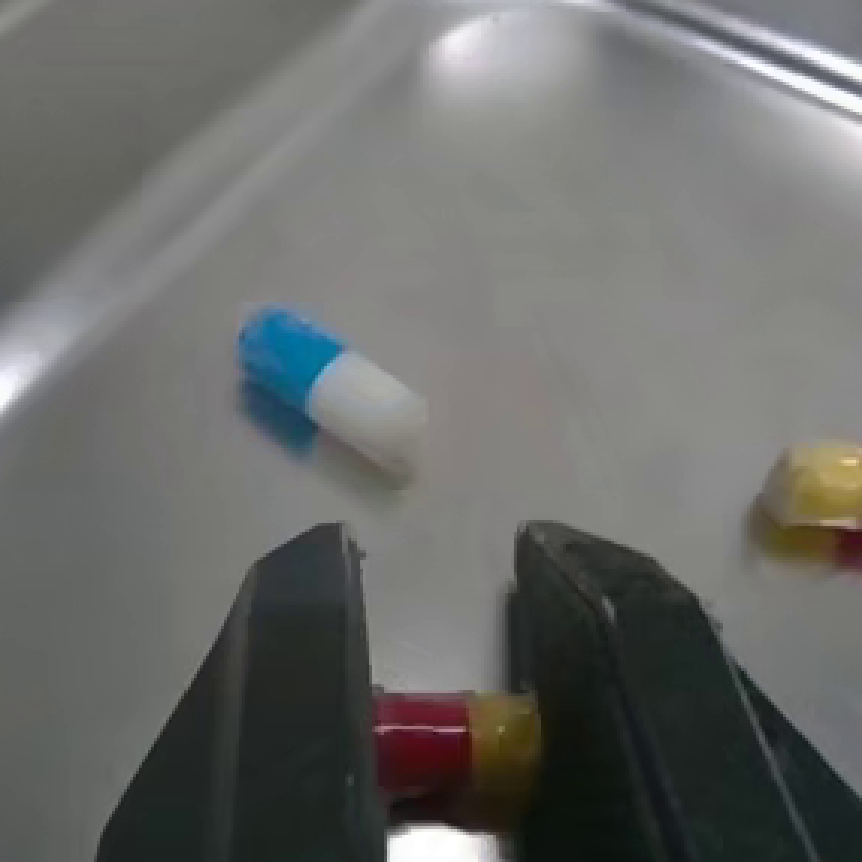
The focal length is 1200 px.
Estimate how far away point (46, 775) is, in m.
0.09
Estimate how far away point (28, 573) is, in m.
0.10
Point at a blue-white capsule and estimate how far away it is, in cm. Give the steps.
Location: (297, 364)
Edge pixels: (242, 325), (418, 442)
Apparent span = √((418 - 242)² + (442 - 325)²) = 211 px
Actual span ≈ 2.1 cm
Distance from the camera = focal length · actual span / apparent span = 1200 · 2.1 / 211 = 11.9 cm
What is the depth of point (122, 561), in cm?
10.5
